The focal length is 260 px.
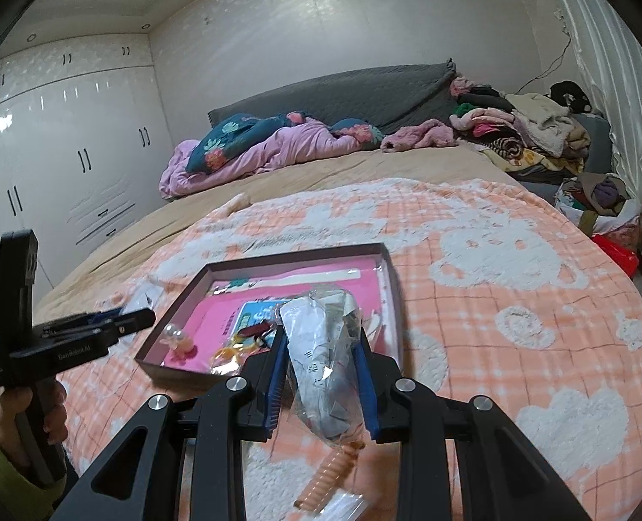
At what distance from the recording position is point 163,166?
2.393 meters

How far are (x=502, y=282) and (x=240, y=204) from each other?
0.781m

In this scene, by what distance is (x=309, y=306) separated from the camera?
4.56 inches

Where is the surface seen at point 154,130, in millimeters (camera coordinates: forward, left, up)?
(2196, 1821, 1450)

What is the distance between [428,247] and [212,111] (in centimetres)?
254.1

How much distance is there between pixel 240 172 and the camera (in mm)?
1492

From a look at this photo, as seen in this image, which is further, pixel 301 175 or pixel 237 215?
pixel 301 175

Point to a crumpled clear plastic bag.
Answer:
(318, 347)

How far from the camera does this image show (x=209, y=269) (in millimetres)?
436

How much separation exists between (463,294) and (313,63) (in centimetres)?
229.2

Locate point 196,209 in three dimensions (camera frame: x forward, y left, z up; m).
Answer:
(1.112, 0.580, 0.244)

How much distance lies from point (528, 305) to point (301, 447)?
0.292 m

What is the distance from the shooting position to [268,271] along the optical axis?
422 millimetres

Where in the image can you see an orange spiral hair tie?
(327, 476)

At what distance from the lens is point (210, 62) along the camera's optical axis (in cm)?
191.7

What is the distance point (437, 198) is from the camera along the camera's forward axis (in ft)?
1.940

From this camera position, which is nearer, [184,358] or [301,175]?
[184,358]

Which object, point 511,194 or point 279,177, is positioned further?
point 279,177

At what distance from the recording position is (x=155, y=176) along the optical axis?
2286 mm
